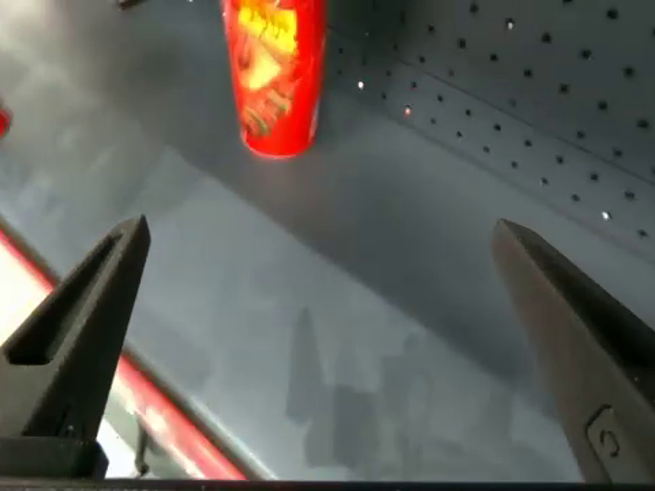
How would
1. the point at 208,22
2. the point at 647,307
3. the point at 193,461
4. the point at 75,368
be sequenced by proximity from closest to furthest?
the point at 75,368 → the point at 193,461 → the point at 647,307 → the point at 208,22

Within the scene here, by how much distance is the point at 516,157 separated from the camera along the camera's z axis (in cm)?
38.2

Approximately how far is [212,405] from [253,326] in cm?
5.8

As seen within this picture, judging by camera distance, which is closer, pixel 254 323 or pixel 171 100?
pixel 254 323

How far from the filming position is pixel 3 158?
0.36 meters

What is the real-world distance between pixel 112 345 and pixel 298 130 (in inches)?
11.19

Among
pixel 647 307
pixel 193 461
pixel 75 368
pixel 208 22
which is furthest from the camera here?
pixel 208 22

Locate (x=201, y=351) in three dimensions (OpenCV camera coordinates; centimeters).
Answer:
(-8.5, 7.1, 29.3)

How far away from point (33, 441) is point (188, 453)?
0.784 feet

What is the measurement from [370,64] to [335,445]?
0.32 meters

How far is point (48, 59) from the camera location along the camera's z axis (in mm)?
434

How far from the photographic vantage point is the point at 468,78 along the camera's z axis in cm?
36.4

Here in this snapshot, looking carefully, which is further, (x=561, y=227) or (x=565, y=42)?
(x=561, y=227)

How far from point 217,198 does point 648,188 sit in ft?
1.05

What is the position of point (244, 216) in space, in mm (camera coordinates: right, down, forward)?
(-67, -23, 353)

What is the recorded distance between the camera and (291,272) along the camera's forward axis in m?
0.33

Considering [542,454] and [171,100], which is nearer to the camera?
[542,454]

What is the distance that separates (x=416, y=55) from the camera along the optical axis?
376mm

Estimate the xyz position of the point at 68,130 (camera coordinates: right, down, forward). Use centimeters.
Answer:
(-23.6, -10.5, 38.6)

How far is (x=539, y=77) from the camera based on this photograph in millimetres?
330

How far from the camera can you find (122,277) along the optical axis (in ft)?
0.33

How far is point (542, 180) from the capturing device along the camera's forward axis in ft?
1.26

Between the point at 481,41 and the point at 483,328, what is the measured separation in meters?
0.21
